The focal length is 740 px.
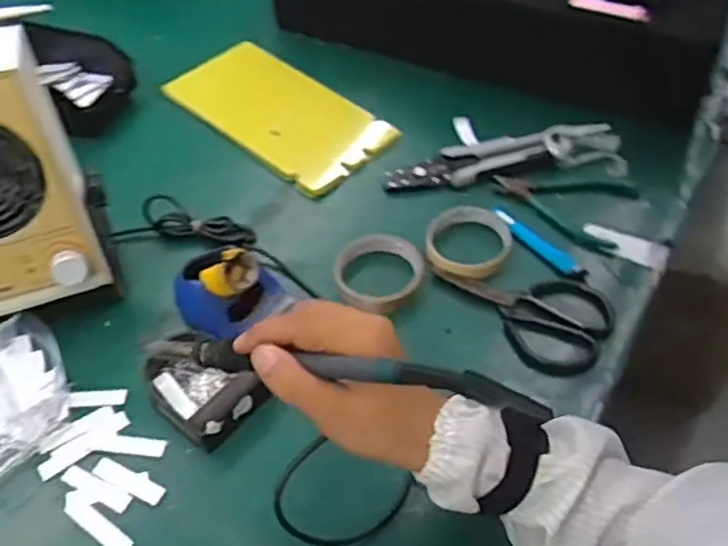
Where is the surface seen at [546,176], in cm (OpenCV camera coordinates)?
(19.5, -10.2, 78.2)

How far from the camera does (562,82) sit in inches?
35.04

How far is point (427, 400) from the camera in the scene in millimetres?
455

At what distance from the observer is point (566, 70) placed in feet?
2.881

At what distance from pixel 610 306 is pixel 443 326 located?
0.518 feet

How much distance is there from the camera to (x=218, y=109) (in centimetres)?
92.0

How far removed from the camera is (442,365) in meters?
0.659

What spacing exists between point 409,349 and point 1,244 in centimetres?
35.9

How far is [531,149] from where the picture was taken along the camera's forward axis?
31.36 inches

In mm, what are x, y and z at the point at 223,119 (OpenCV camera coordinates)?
(-173, -189, 914)

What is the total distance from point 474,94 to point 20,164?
0.536m

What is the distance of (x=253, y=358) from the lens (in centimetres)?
43.3

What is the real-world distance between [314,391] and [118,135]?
0.590 m

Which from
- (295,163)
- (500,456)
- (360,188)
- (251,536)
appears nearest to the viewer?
(500,456)

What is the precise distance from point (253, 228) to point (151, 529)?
329 mm

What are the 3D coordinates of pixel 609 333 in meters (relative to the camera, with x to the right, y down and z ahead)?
(0.223, 0.055, 0.664)

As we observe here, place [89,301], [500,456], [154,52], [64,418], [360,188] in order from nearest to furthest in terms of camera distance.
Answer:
[500,456] → [64,418] → [89,301] → [360,188] → [154,52]

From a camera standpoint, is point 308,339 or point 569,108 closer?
point 308,339

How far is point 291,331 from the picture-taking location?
0.438 meters

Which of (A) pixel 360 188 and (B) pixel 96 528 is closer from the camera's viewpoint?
(B) pixel 96 528

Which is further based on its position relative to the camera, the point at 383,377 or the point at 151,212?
the point at 151,212

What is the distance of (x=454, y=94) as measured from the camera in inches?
35.82

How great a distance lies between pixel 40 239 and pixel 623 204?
558 mm
